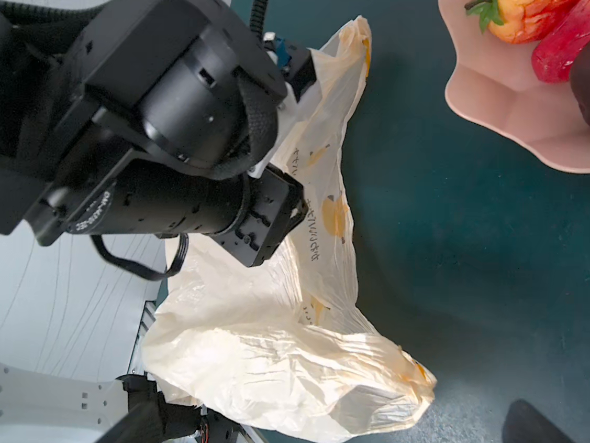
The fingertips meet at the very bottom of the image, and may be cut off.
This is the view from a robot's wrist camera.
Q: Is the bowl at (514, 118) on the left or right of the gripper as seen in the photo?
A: It's right for the bowl at (514, 118).
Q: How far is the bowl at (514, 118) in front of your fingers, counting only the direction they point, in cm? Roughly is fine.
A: 19cm forward.
